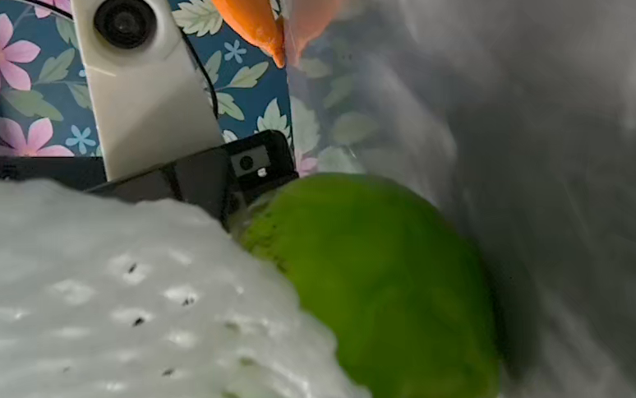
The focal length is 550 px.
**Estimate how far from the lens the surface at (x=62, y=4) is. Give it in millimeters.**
645 mm from the camera.

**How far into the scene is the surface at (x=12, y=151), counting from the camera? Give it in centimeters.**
Roughly 71.0 cm.

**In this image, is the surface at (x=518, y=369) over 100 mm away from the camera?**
Yep

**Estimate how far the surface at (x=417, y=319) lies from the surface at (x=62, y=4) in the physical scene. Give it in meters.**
Estimated: 0.666 m.

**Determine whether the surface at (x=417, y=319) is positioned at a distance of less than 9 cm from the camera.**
Nope

